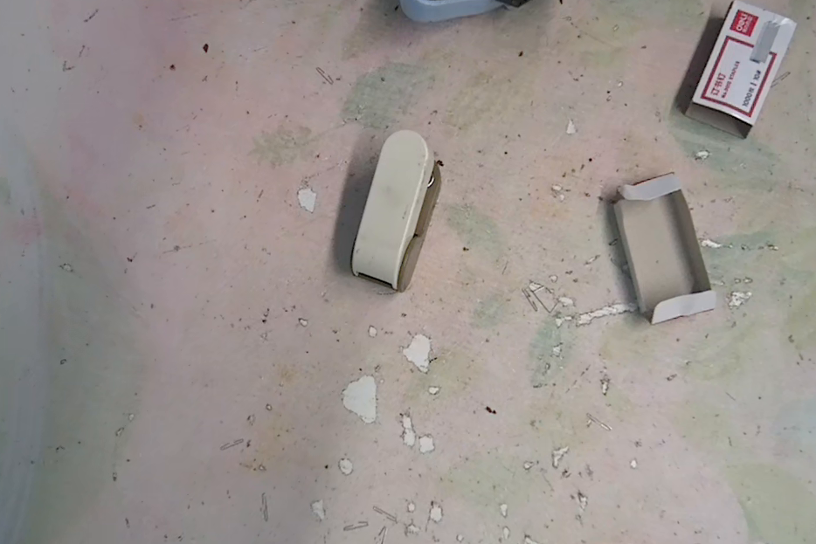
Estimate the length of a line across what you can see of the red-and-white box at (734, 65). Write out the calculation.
True size ≈ 3.1 cm
Edges: (711, 55), (774, 82)
Size in pixels = √((774 − 711)² + (82 − 55)²) = 69 px
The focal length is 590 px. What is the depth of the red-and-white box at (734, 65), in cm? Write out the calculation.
Depth = focal length × true size / size in pixels = 590 × 3.1 / 69 = 26.5 cm
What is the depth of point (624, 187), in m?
0.27
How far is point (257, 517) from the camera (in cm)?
28.9
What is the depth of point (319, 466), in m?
0.29
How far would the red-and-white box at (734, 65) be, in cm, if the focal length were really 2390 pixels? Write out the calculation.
Depth = focal length × true size / size in pixels = 2390 × 3.1 / 69 = 107.4 cm
